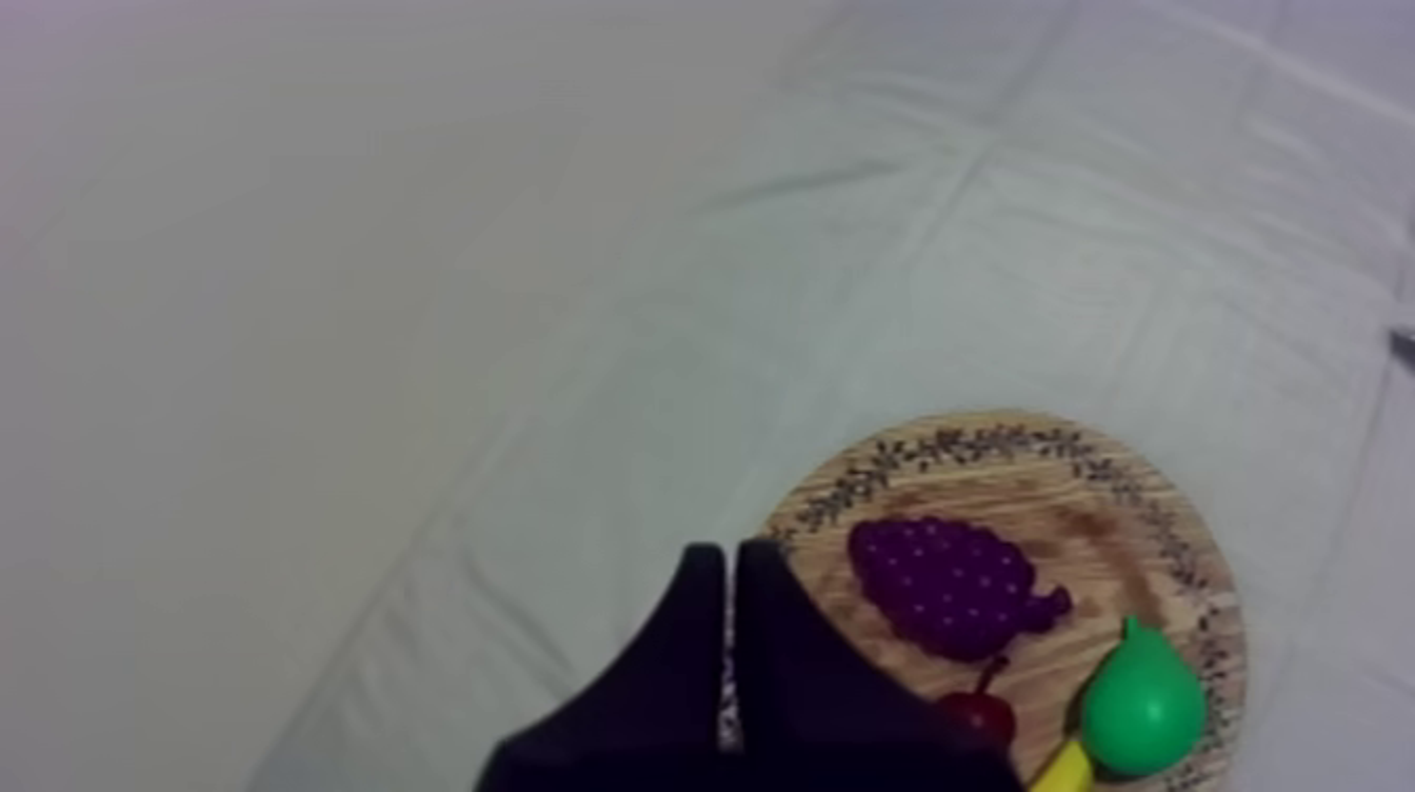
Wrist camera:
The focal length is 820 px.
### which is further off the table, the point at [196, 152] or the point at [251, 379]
point at [196, 152]

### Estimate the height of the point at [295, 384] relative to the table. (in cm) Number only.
17.3

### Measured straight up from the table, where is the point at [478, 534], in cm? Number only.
0.0

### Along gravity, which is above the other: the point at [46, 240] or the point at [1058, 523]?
point at [46, 240]

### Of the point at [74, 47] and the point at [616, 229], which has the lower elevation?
point at [616, 229]

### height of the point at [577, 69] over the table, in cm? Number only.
16.1

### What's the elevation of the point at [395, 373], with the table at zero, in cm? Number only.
11.0

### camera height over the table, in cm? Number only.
49.3

